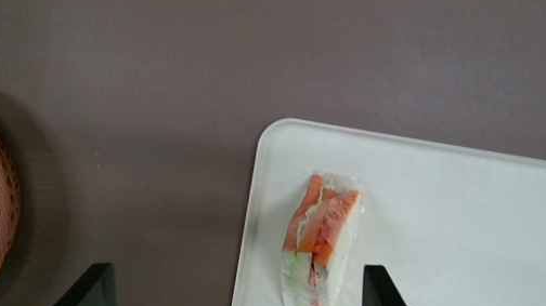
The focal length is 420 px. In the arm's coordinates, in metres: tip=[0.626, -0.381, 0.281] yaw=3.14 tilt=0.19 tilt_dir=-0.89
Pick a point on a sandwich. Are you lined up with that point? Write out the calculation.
Sandwich: pixel (321, 244)
Spot straight below the gripper: (292, 180)
Error right in the picture ≈ 0.029 m
Error up in the picture ≈ -0.042 m
Picture right, in the arm's axes = (cos(yaw), sin(yaw)) = (cos(3.14), sin(3.14)) = (-1.000, 0.002)
Picture up, in the arm's axes = (-sin(yaw), cos(yaw)) = (-0.002, -1.000)
Move = error right × picture right + error up × picture up = 0.029 × (-1.000, 0.002) + (-0.042) × (-0.002, -1.000) = (-0.029, 0.042) m
New position = tip + move = (0.626, -0.381) + (-0.029, 0.042) = (0.597, -0.339) m
Distance to move = √((-0.029)² + 0.042²) = 0.051 m
Lined up (within 0.02 m)? 0.051 ≥ 0.02, so no
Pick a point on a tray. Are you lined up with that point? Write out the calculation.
Tray: pixel (488, 249)
Spot straight below the gripper: (292, 180)
Error right in the picture ≈ 0.196 m
Error up in the picture ≈ -0.070 m
Picture right, in the arm's axes = (cos(yaw), sin(yaw)) = (cos(3.14), sin(3.14)) = (-1.000, 0.002)
Picture up, in the arm's axes = (-sin(yaw), cos(yaw)) = (-0.002, -1.000)
Move = error right × picture right + error up × picture up = 0.196 × (-1.000, 0.002) + (-0.070) × (-0.002, -1.000) = (-0.196, 0.070) m
New position = tip + move = (0.626, -0.381) + (-0.196, 0.070) = (0.430, -0.311) m
Distance to move = √((-0.196)² + 0.070²) = 0.208 m
Lined up (within 0.02 m)? 0.208 ≥ 0.02, so no
